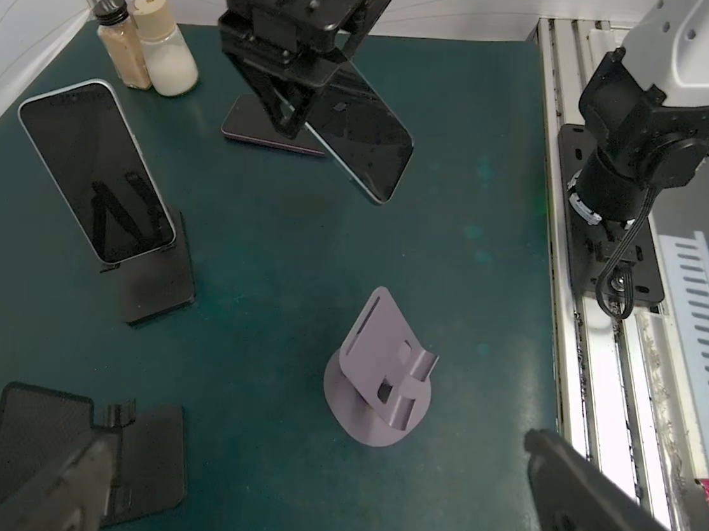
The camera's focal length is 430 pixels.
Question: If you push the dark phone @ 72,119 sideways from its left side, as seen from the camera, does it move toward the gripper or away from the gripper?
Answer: Toward the gripper.

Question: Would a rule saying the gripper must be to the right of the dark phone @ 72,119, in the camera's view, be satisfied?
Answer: Yes.

